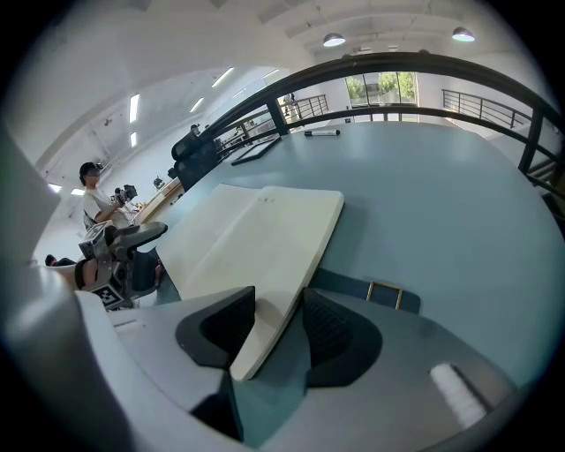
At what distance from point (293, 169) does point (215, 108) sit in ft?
20.317

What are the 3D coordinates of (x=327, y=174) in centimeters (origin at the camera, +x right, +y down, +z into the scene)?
(7.9, -8.3, 21.3)

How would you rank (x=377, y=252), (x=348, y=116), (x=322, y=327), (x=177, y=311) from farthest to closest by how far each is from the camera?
(x=348, y=116) > (x=377, y=252) > (x=322, y=327) > (x=177, y=311)

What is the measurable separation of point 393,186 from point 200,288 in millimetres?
265

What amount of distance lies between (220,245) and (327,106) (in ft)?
21.087

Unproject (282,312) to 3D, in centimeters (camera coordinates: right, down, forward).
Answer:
(0.0, 6.8, 8.9)

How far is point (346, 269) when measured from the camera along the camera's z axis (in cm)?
10.3

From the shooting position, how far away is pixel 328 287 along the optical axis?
0.099 m

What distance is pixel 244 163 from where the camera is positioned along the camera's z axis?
467 mm

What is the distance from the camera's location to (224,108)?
151.87 inches

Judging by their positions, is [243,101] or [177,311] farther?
[243,101]

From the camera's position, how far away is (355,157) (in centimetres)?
22.0

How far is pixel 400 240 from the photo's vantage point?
9.8 cm

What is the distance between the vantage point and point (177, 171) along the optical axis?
1012 mm

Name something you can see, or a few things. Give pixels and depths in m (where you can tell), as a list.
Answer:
- page block (257, 237): 0.152 m
- small brass-coloured clasp (385, 294): 0.076 m
- person (93, 207)

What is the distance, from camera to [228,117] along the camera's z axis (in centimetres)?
69.7

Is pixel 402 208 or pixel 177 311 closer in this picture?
pixel 177 311

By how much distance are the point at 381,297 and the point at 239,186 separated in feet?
1.053
